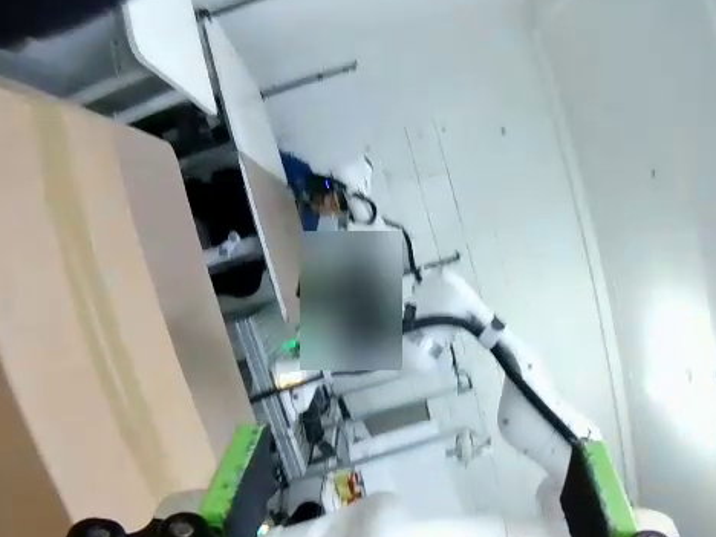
Given the spot at pixel (x=426, y=147) and the spot at pixel (x=5, y=423), return the one closer to the camera. spot at pixel (x=5, y=423)
What depth does the camera see the spot at pixel (x=335, y=109) at (cm)? 369
Camera-to-spot at pixel (x=459, y=39) range (cm)? 360
In this picture, how far from the camera is the spot at pixel (x=380, y=83) (cm)? 367
